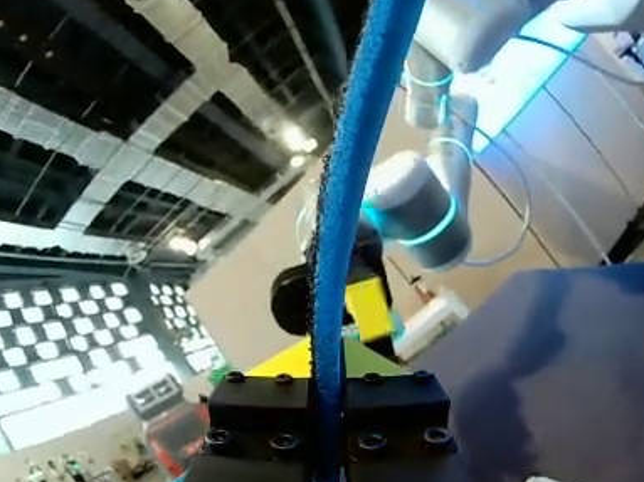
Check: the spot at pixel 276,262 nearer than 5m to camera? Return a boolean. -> true
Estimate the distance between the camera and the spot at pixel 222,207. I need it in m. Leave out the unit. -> 8.22
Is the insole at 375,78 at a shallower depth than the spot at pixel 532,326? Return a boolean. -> true
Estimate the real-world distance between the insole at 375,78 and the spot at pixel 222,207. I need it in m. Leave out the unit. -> 8.54
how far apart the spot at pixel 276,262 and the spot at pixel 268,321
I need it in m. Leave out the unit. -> 0.45
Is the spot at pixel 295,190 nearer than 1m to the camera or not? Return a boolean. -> false
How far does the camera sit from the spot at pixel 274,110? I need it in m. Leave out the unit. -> 6.99
